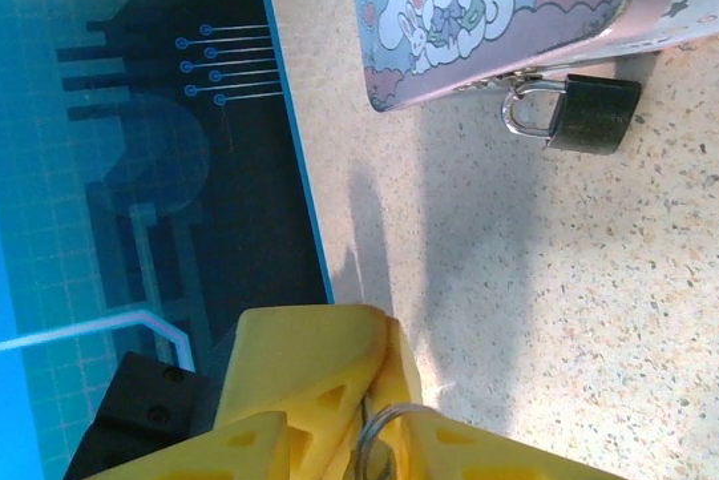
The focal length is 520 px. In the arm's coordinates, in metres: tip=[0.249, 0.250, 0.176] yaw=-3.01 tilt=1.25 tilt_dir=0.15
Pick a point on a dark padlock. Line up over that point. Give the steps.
Dark padlock: pixel (586, 116)
Where the gripper would land: (373, 430)
Offset right in the picture ≈ -0.105 m, ignoring height (the point only appears right of the landing spot because of the viewpoint)
Offset up in the picture ≈ 0.022 m
Picture right, in the arm's axes = (cos(yaw), sin(yaw)) = (cos(-3.01), sin(-3.01)) = (-0.991, -0.131)
Picture up, in the arm's axes = (-sin(yaw), cos(yaw)) = (0.131, -0.991)
Move = offset right × picture right + offset up × picture up = -0.105 × (-0.991, -0.131) + 0.022 × (0.131, -0.991) = (0.107, -0.008) m
New position = tip + move = (0.249, 0.250) + (0.107, -0.008) = (0.356, 0.242) m
Distance to move = √(0.107² + (-0.008)²) = 0.107 m
Already lined up (within 0.02 m)? 0.107 ≥ 0.02, so no
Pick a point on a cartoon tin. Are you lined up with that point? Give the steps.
Cartoon tin: pixel (495, 0)
Where the gripper would land: (373, 430)
Offset right in the picture ≈ -0.099 m, ignoring height (the point only appears right of the landing spot because of the viewpoint)
Offset up in the picture ≈ 0.066 m
Picture right, in the arm's axes = (cos(yaw), sin(yaw)) = (cos(-3.01), sin(-3.01)) = (-0.991, -0.131)
Picture up, in the arm's axes = (-sin(yaw), cos(yaw)) = (0.131, -0.991)
Move = offset right × picture right + offset up × picture up = -0.099 × (-0.991, -0.131) + 0.066 × (0.131, -0.991) = (0.107, -0.052) m
New position = tip + move = (0.249, 0.250) + (0.107, -0.052) = (0.356, 0.198) m
Distance to move = √(0.107² + (-0.052)²) = 0.119 m
Lined up (within 0.02 m)? 0.119 ≥ 0.02, so no
